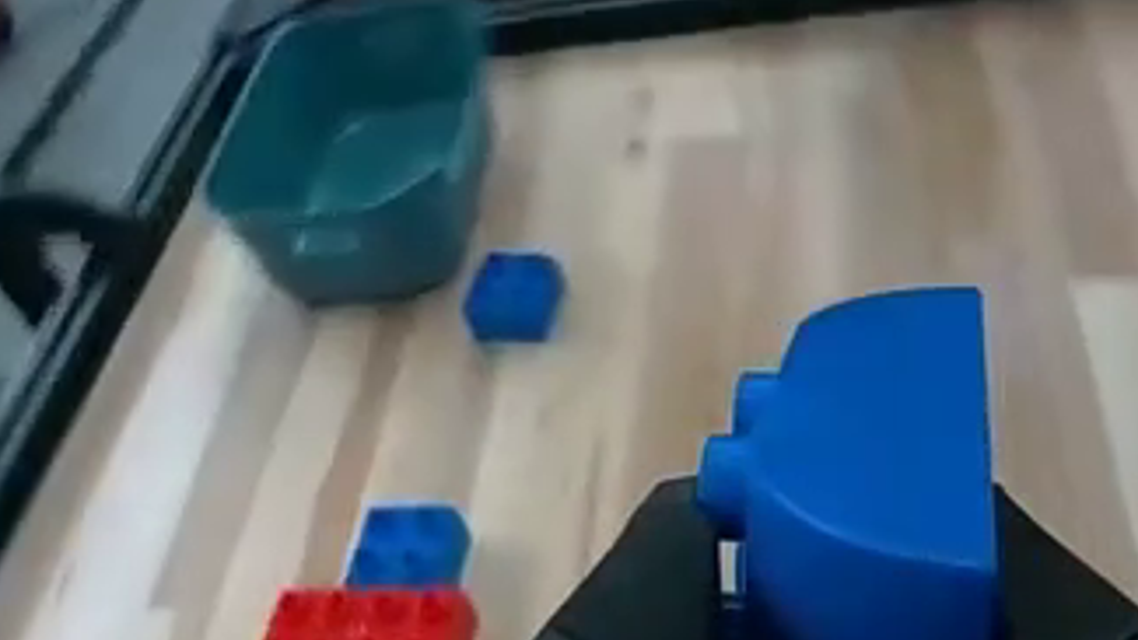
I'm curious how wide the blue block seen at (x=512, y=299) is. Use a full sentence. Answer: Measured across, the blue block seen at (x=512, y=299) comes to 36 millimetres.
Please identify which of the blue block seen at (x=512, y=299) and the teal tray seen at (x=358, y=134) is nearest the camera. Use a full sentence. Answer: Comparing how far the blue block seen at (x=512, y=299) and the teal tray seen at (x=358, y=134) are from the camera, the nearer is the blue block.
